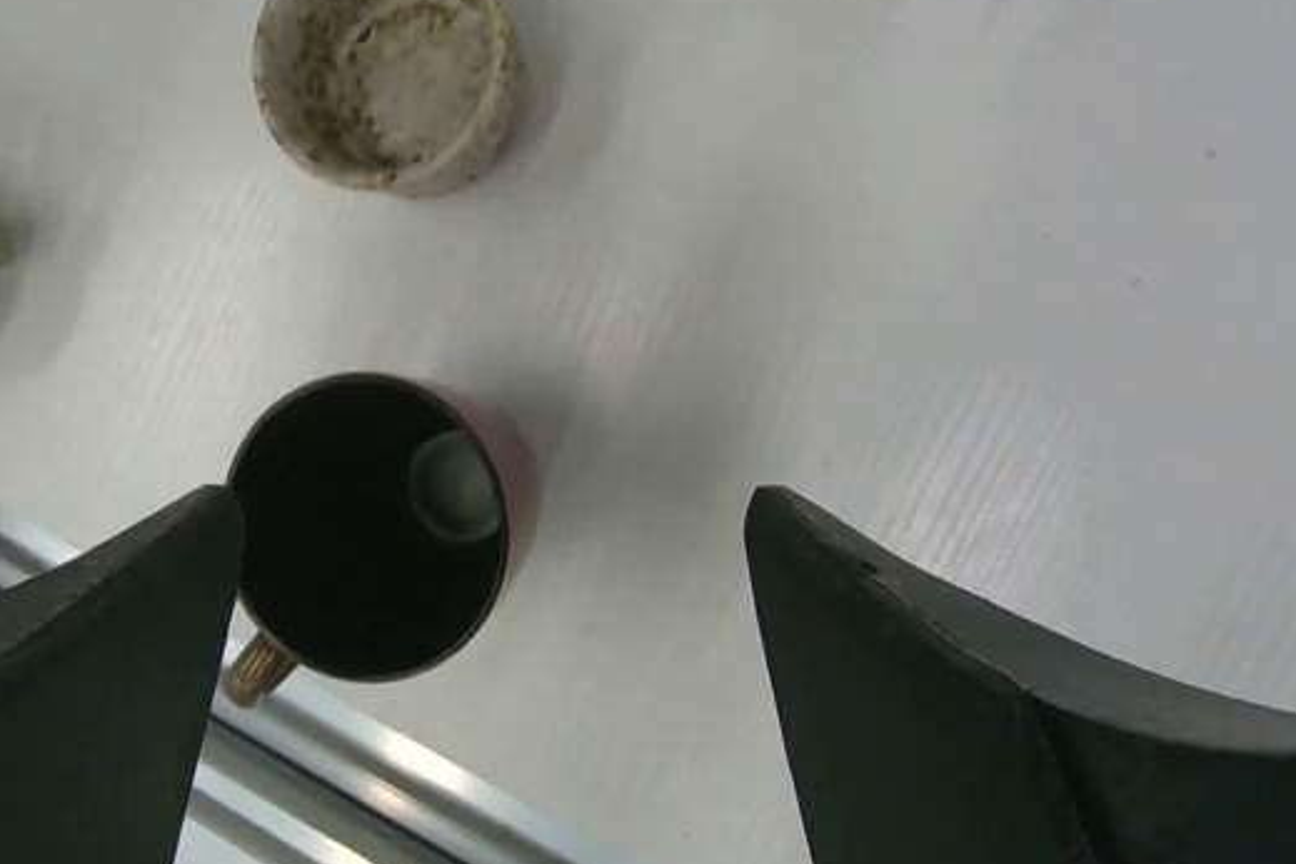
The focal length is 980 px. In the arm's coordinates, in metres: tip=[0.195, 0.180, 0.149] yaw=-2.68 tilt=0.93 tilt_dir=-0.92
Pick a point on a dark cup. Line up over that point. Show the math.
Dark cup: at (385, 493)
Going straight down, the gripper lands at: (612, 456)
Gap right in the image ~ -0.061 m
Gap up in the image ~ -0.011 m
Image right, in the arm's axes = (cos(yaw), sin(yaw)) = (cos(-2.68), sin(-2.68)) = (-0.895, -0.445)
Image up, in the arm's axes = (-sin(yaw), cos(yaw)) = (0.445, -0.895)
Move = gap right * image right + gap up * image up = -0.061 * (-0.895, -0.445) + (-0.011) * (0.445, -0.895) = (0.050, 0.037) m
New position = tip + move = (0.195, 0.180) + (0.050, 0.037) = (0.245, 0.217) m
Length of the move = sqrt(0.050**2 + 0.037**2) = 0.062 m
Lined up before the move (within 0.02 m)? 0.062 >= 0.02, so no
